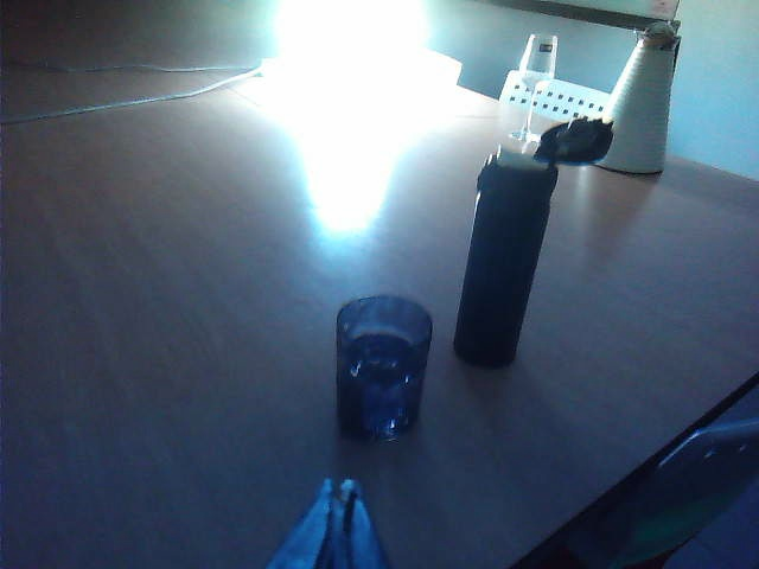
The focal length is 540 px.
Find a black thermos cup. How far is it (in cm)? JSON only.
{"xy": [515, 184], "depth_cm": 45.2}
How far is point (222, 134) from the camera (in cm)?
117.5
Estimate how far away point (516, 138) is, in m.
1.305
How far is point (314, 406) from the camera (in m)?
0.485
